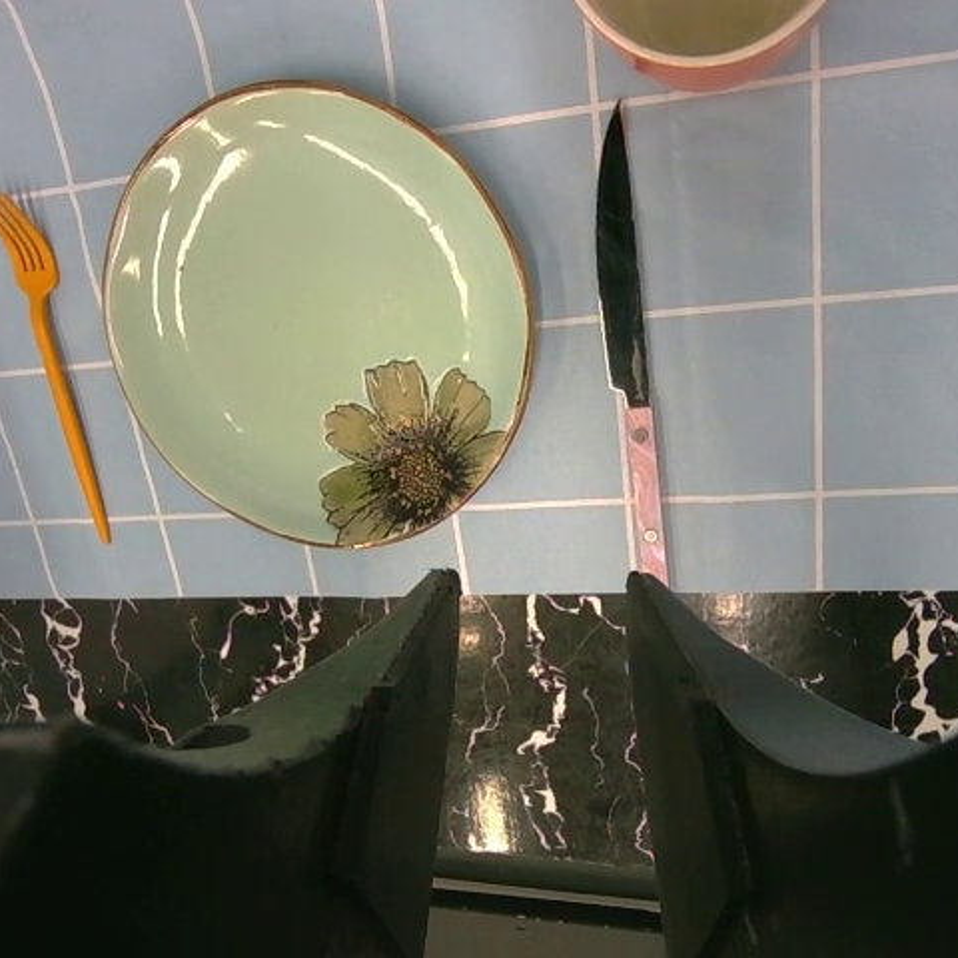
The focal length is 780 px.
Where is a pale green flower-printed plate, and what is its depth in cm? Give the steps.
Position in the image: (316, 290)
Endpoints: (152, 151), (482, 481)
Size in pixels = sqrt((482 - 152)^2 + (481 - 151)^2) = 467 px
Real size ≈ 19.6 cm
Distance = focal length * real size / size in pixels = 780 * 19.6 / 467 = 32.7 cm
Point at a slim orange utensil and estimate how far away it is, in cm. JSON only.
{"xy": [32, 258], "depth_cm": 37.3}
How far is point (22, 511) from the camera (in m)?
0.428
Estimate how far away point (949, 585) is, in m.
0.337
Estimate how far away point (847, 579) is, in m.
0.345
